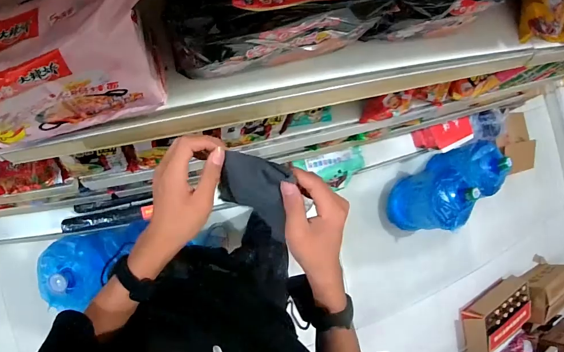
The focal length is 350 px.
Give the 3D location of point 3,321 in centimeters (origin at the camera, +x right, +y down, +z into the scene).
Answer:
(-110.5, 67.7, 102.0)

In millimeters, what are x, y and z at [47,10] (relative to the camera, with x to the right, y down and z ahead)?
(-177, -120, 199)

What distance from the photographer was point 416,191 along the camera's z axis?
4.146ft

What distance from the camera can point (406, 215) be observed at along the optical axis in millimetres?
1311

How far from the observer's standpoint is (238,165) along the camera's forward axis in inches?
14.64

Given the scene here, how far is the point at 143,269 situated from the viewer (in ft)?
1.173

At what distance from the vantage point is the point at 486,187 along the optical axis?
45.92 inches

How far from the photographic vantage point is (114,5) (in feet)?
0.651

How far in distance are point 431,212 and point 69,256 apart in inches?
47.54

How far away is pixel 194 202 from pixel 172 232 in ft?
0.135

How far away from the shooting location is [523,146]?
4.510 ft

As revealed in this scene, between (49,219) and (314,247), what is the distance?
42.13 inches

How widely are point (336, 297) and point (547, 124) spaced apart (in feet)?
5.753

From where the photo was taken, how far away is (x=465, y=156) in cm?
119.4

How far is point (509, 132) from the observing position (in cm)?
137.6

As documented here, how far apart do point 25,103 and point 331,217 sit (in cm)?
30.9

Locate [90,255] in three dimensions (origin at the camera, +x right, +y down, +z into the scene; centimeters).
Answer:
(-53.8, 24.8, 88.3)
